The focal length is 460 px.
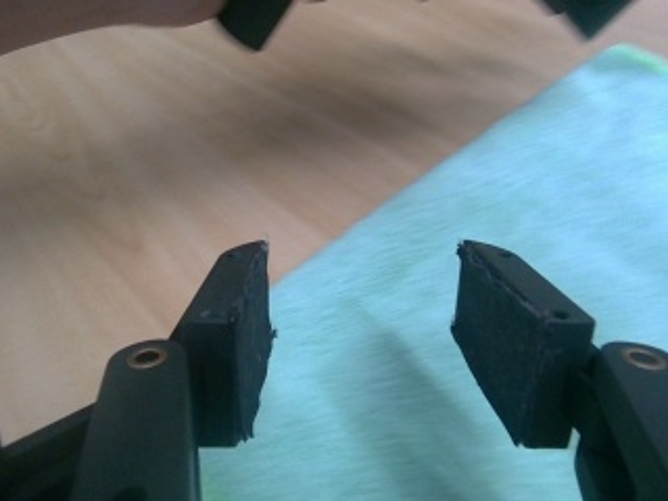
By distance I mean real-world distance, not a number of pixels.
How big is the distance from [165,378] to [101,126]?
21.4 centimetres

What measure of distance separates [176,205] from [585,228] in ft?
0.53

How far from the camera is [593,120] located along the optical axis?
0.20 meters

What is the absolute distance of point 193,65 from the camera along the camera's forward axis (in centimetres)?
26.1

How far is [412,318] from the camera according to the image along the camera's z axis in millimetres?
150

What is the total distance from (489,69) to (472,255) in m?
0.17

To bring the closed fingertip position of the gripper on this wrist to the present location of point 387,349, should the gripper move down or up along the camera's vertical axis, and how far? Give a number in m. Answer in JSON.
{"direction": "down", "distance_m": 0.025}

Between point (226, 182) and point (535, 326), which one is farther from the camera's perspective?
point (226, 182)

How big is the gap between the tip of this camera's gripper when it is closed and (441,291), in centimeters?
5.3

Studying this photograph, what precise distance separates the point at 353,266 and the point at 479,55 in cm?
15.2

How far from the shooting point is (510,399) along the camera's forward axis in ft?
0.26

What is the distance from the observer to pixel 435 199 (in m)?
0.18

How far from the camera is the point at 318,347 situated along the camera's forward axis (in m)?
0.15

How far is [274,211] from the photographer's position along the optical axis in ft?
0.60

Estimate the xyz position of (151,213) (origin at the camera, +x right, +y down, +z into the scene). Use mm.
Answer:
(-77, -15, 190)

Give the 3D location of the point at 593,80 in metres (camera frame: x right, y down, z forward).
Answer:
(0.126, -0.082, 0.220)

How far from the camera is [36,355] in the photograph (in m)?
0.15

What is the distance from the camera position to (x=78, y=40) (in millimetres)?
294

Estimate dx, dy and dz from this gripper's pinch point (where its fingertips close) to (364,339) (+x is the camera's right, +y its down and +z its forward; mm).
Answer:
(3, 22, 34)

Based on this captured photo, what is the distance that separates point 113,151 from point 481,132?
174 millimetres

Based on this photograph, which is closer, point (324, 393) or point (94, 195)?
point (324, 393)

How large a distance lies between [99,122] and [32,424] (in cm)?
15.8

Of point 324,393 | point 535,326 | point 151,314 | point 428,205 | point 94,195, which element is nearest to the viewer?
point 535,326

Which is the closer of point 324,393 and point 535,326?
point 535,326

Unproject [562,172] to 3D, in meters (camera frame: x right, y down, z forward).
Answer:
(0.093, -0.032, 0.185)

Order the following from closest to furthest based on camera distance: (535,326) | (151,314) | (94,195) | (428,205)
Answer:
1. (535,326)
2. (151,314)
3. (428,205)
4. (94,195)

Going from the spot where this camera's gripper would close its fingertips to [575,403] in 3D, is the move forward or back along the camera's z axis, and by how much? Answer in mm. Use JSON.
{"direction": "back", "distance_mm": 42}
